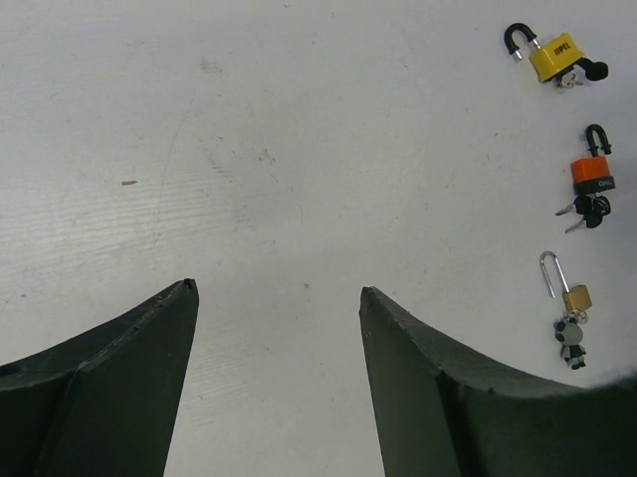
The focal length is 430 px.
Of the two, the point at (460,234) and the point at (60,430), which one is farther back?
=> the point at (460,234)
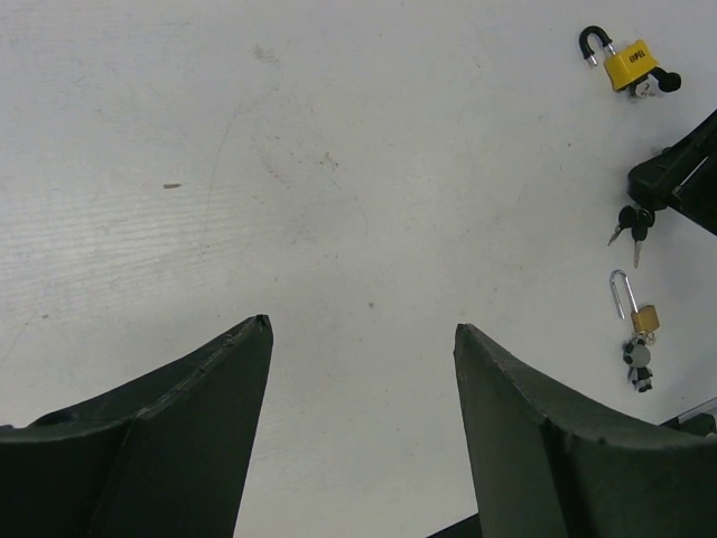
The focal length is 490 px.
Of the two, the point at (177,336) and the point at (128,390), which one is farther back?
=> the point at (177,336)
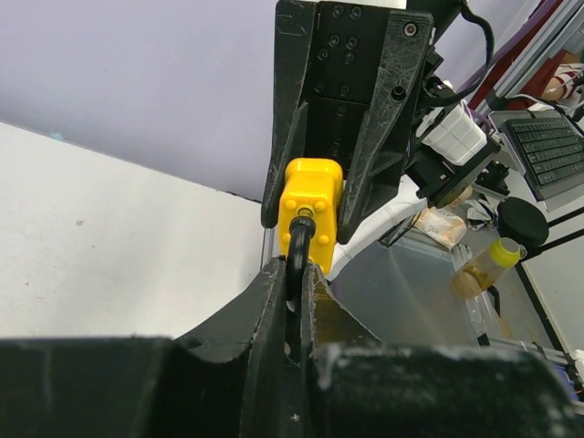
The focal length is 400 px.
Of the two, the point at (247,323) and the point at (206,263), which one is farther back?
=> the point at (206,263)
